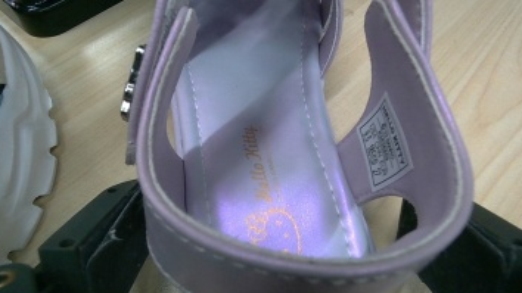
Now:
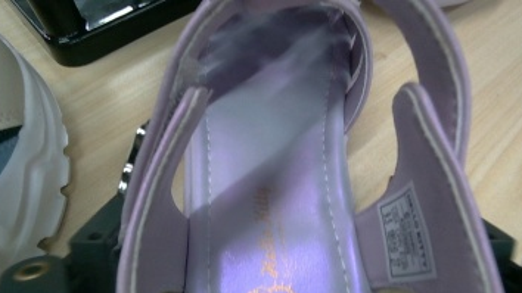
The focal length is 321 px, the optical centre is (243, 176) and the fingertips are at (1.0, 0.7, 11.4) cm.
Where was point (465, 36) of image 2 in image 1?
out of view
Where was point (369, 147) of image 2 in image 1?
[344, 93]
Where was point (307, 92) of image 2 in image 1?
[282, 43]
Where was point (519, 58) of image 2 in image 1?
[472, 7]
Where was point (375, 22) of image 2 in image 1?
out of view
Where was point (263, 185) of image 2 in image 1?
[250, 126]
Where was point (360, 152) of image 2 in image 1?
[336, 97]
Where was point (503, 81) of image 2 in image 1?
[459, 29]
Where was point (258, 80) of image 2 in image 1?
[236, 35]
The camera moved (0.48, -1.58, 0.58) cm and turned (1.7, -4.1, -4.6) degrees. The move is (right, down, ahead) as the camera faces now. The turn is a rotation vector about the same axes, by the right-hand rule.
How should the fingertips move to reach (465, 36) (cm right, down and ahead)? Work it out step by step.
In image 1: out of view, so can't triangulate
Estimated depth ~ 16.0 cm
Right of the camera ~ 11.2 cm
Down from the camera ~ -7.1 cm
From the fingertips = (right, down, depth) - fingertips = (11.2, -7.1, 16.0) - (1.0, 0.7, 11.4) = (10.2, -7.8, 4.6) cm
If I closed now, would that point be between the fingertips? no
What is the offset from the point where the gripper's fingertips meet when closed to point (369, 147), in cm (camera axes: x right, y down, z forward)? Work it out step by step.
In image 1: (344, 93)
Lens distortion: small
Without the rotation = (344, 93) rotated by (-1.7, 4.1, 4.6) degrees = (375, 110)
Disparity in y = 110 - 147 = -37 px
Pixels from centre = 110 - 176 = -66 px
Depth = (focal length * move down - pixels from centre * move ahead) / disparity = (321 * (-1.58) - (-66) * 0.58) / (-37) = (-507.18 - (-38.28)) / (-37) = -468.9 / (-37) = 12.7 cm
Right of the camera = (x - centre x) * depth / focal length = (369 - 243) * 12.7 / 321 = 5.0 cm
Down from the camera = (y - centre y) * depth / focal length = (147 - 176) * 12.7 / 321 = -1.1 cm
From the fingertips = (right, down, depth) - fingertips = (5.0, -1.1, 12.7) - (1.0, 0.7, 11.4) = (4.0, -1.8, 1.3) cm
If I closed now, would that point be between the fingertips? no
